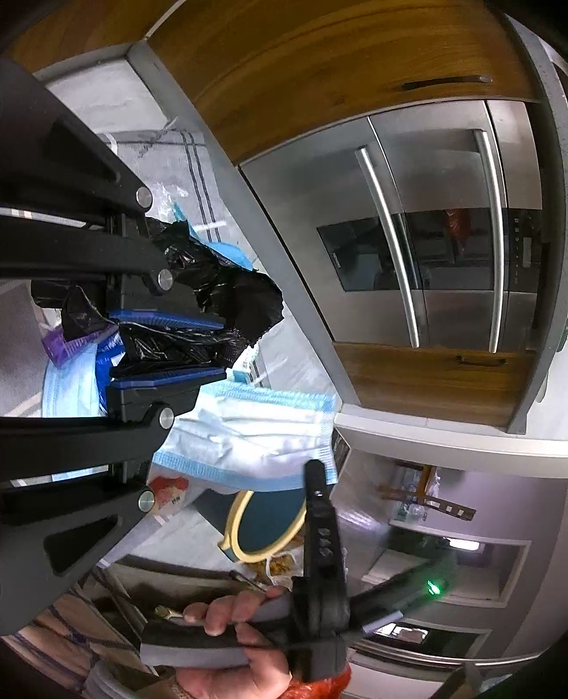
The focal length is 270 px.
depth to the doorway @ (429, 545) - 275.4 centimetres
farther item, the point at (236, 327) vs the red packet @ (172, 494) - the red packet @ (172, 494)
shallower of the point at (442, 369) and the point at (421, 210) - the point at (421, 210)
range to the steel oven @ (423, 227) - 43.0 centimetres
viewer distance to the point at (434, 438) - 86.9 centimetres
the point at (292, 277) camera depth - 73.2 centimetres
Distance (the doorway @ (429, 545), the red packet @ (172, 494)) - 442.1 centimetres
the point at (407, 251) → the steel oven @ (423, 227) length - 6.8 centimetres
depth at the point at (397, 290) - 58.3 centimetres
